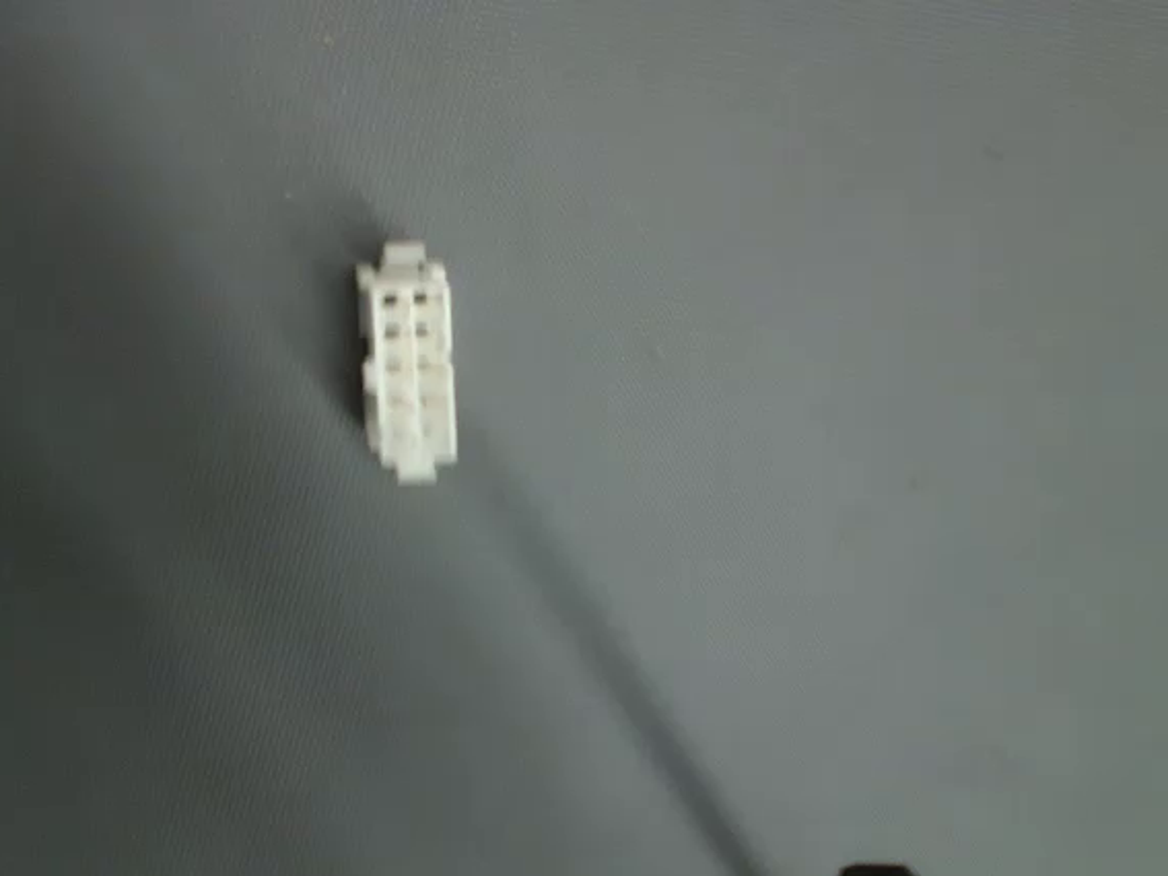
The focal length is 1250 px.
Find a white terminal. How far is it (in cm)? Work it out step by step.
Pixel: (404, 361)
Edges: (400, 242), (416, 481)
Span in the image = √((416 - 400)² + (481 - 242)²) = 240 px
Actual span ≈ 3.4 cm
Distance = focal length · actual span / span in the image = 1250 · 3.4 / 240 = 17.7 cm
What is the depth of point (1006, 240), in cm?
19.7
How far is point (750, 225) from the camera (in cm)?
18.9
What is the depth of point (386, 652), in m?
0.194
